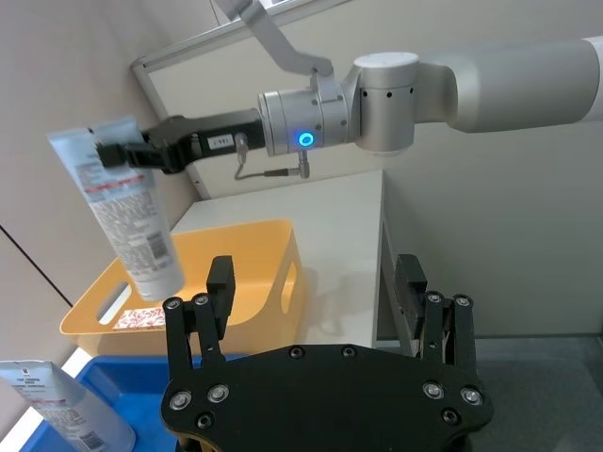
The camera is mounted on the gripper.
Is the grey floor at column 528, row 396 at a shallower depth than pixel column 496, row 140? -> nope
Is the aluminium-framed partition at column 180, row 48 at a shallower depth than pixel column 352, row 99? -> nope
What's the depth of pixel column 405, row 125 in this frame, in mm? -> 334
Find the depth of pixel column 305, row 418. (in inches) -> 4.3
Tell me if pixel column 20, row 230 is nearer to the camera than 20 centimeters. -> nope
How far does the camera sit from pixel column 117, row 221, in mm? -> 342
